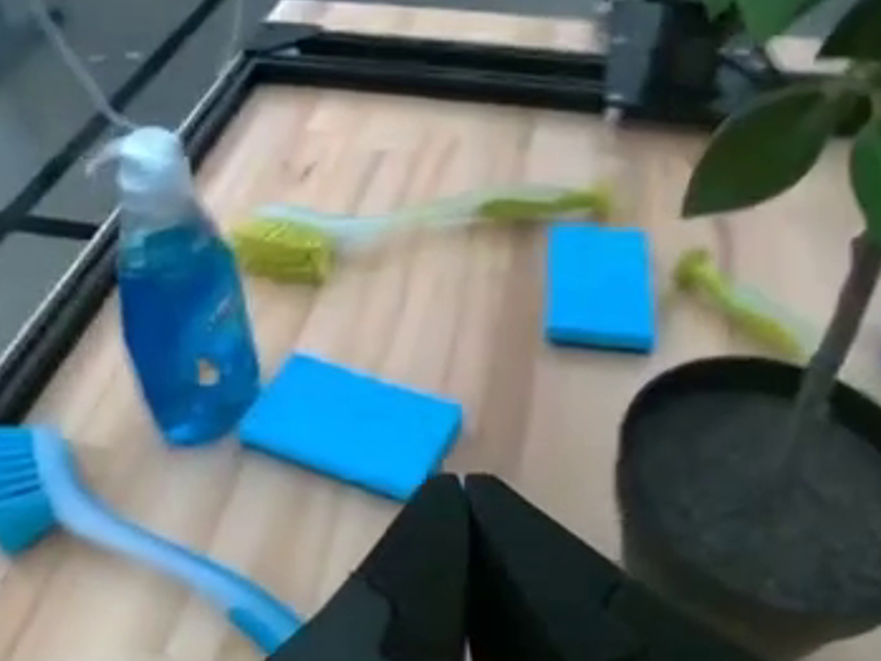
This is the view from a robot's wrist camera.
Query: If you measured the sponge at x=349, y=422 with a tape, what would you get along its longest side (cm)?
Result: 10.6
Query: What's the camera's distance to the blue brush at x=122, y=533 (cm)?
Result: 38.1
Query: distance from camera to the sponge at x=349, y=422 (cm)?
Result: 43.3
